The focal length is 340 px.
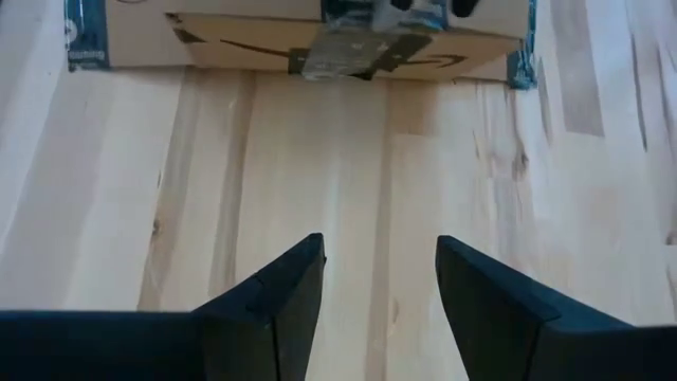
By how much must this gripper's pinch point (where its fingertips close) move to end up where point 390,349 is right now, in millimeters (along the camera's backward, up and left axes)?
(-141, -95, -26)

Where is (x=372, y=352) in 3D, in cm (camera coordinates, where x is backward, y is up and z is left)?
(-24.8, -11.6, -2.3)

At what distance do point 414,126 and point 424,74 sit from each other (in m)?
0.045

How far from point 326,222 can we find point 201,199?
0.096m

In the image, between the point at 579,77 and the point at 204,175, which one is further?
the point at 579,77

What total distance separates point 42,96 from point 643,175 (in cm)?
54.2

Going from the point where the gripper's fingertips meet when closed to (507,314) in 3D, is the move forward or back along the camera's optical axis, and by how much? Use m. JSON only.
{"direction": "back", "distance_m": 0.041}

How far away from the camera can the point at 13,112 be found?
0.834ft

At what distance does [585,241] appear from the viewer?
0.306m

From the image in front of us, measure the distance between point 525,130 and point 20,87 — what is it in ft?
1.407

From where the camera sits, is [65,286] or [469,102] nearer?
[65,286]

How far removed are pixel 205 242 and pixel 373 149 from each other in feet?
0.502

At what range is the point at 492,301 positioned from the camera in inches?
2.74

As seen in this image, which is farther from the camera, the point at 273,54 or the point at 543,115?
the point at 543,115

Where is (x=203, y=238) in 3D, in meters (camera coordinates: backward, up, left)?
(-0.249, -0.033, 0.101)

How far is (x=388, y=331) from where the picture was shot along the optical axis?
0.834 ft

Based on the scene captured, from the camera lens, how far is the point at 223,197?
26.0cm

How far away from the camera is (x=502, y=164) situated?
312mm

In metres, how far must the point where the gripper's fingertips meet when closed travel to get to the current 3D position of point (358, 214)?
0.165

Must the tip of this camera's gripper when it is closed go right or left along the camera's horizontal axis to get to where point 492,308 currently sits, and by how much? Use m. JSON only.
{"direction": "right", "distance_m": 0.021}

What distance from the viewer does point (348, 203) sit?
0.275m

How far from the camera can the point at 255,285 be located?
0.233 ft

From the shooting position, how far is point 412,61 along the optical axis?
10.49 inches

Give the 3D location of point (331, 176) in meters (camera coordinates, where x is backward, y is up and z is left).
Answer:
(-0.279, 0.014, 0.008)

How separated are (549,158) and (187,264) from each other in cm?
33.0
